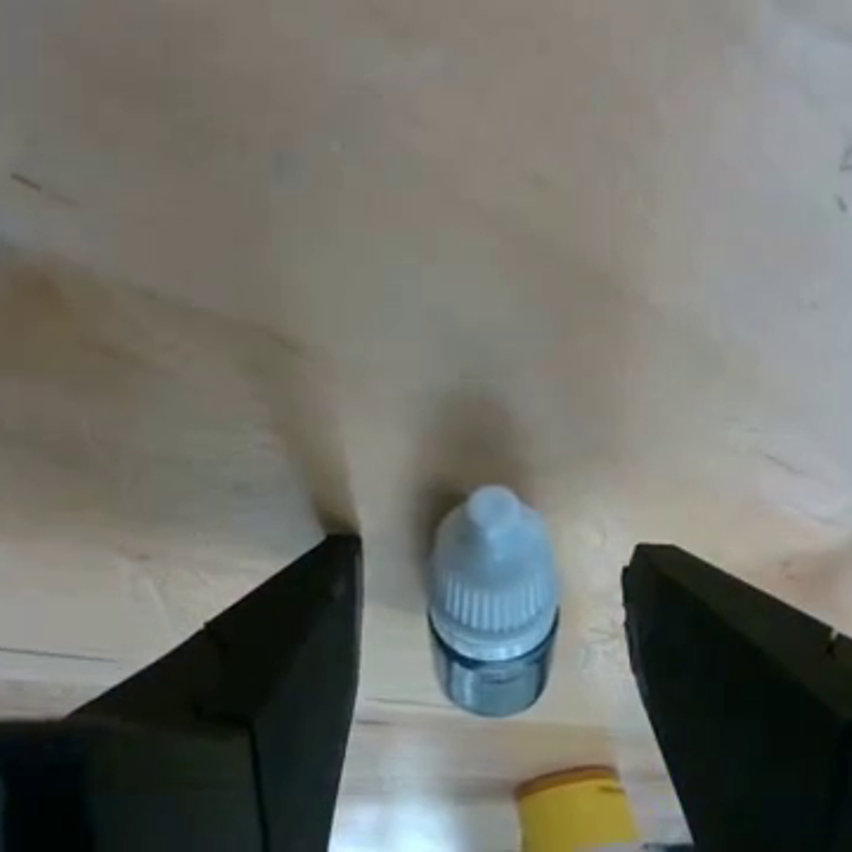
Prompt: What offset, measured in the gripper's frame, separates the fingertips from the thumb-sized food coloring bottle at (491, 621) (inches)? Count right and down and forward as positive.
Response: [-0.1, 0.1, -0.3]

